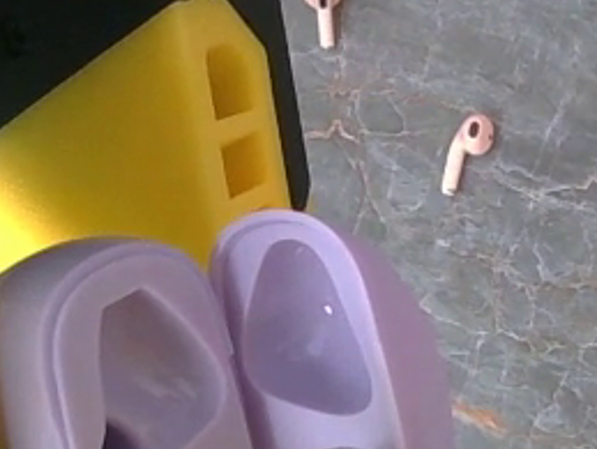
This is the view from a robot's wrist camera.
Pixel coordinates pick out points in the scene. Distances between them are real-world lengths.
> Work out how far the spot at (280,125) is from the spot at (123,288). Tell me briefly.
I get 4.8 cm.
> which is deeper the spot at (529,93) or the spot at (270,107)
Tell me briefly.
It would be the spot at (529,93).
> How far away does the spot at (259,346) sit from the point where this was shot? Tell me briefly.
It's about 10.1 cm away.
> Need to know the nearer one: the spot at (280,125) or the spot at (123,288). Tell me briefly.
The spot at (123,288), by the look of it.
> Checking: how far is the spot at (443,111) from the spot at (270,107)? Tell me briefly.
About 23.4 cm.
